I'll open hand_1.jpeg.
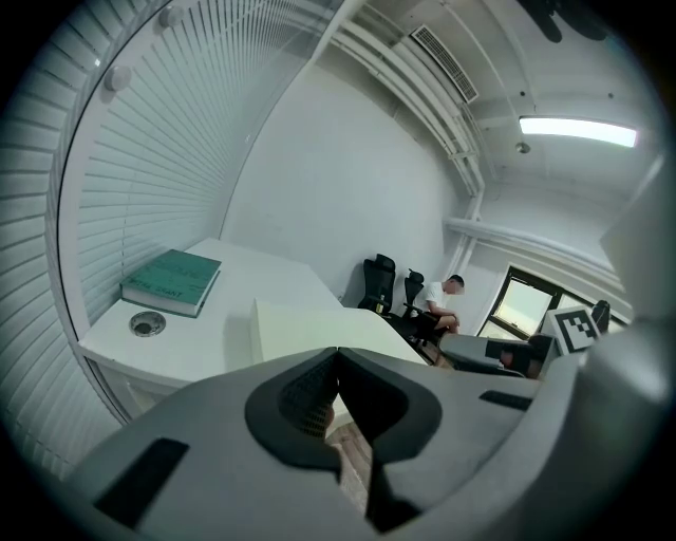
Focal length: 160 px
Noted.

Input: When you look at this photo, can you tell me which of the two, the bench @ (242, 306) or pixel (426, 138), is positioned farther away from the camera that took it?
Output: Farther: pixel (426, 138)
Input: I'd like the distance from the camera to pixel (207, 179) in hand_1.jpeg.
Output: Close to 0.49 meters.
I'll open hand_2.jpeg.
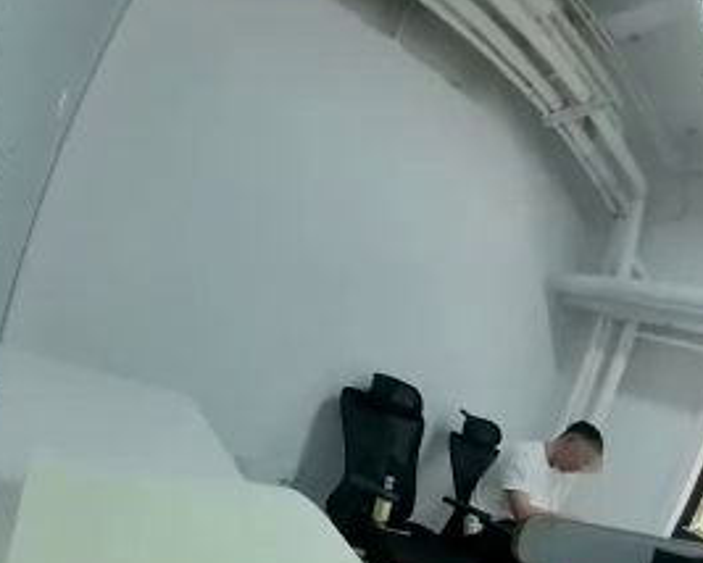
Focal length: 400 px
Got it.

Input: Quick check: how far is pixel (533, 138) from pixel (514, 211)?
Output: It comes to 0.59 meters.
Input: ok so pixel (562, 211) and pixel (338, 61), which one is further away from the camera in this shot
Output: It's pixel (562, 211).
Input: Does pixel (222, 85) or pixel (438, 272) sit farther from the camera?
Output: My answer is pixel (438, 272).
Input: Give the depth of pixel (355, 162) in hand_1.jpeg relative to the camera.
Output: Around 1.42 meters.
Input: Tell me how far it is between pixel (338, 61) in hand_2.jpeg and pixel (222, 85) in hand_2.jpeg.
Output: About 0.61 meters, straight-line.
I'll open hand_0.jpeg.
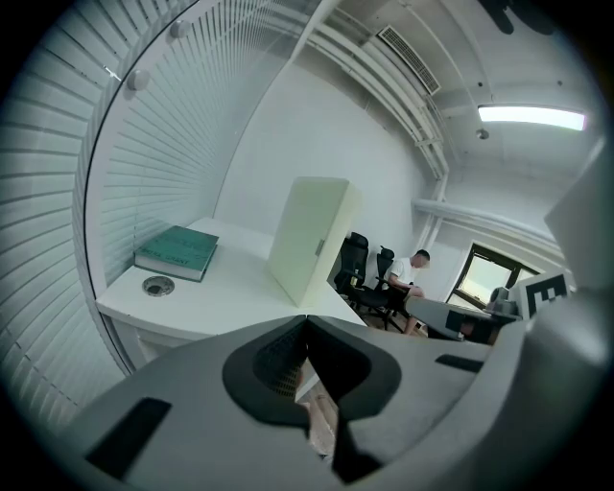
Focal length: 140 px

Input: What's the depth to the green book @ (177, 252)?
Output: It's roughly 0.29 meters from the lens.
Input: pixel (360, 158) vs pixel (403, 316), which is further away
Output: Pixel (403, 316) is farther.
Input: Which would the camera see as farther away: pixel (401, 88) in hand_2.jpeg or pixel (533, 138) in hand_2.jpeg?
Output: The farther one is pixel (533, 138) in hand_2.jpeg.
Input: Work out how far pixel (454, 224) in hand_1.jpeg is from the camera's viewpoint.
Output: 2.31 meters or so.
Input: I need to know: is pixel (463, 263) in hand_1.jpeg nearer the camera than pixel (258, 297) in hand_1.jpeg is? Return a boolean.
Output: false
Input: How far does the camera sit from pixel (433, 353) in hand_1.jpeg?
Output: Roughly 2.11 meters from the viewpoint.
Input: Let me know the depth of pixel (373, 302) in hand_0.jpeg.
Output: Around 1.43 meters.
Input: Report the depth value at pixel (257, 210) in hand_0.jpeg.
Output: About 1.31 meters from the camera.
